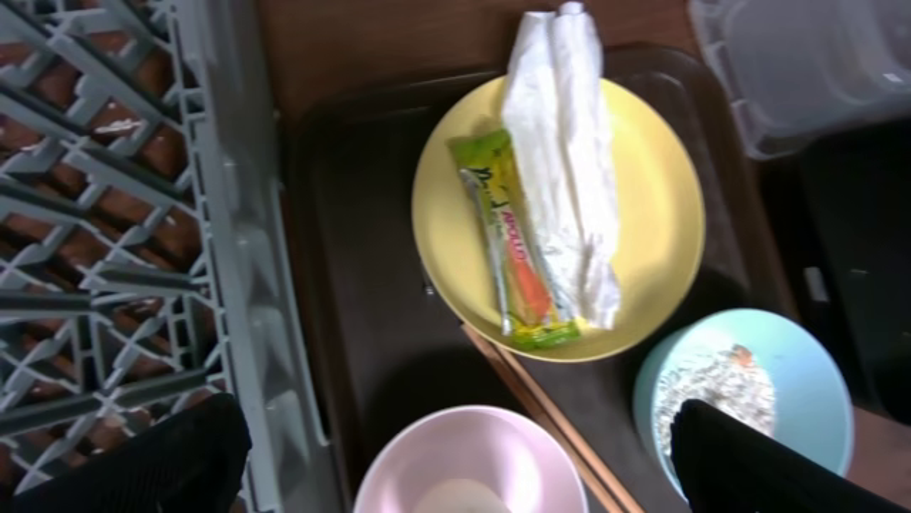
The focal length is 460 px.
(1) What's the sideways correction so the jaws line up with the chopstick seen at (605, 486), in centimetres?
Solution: It's 9.2 centimetres to the right.
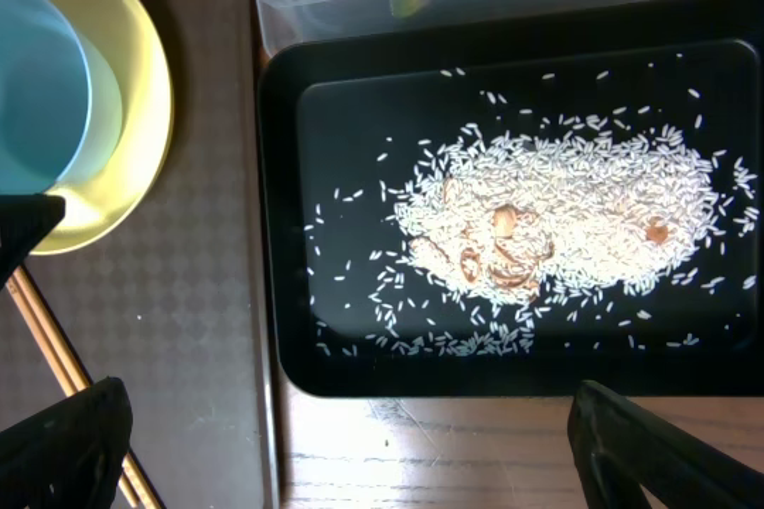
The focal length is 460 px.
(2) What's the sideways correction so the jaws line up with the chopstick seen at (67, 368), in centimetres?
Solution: It's 19.2 centimetres to the left.
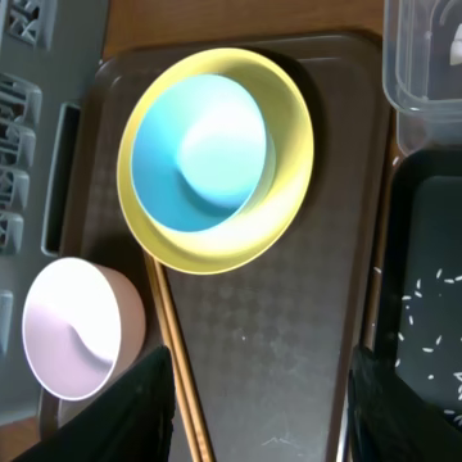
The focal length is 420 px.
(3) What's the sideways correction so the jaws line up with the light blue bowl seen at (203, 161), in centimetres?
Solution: It's 4.6 centimetres to the left.
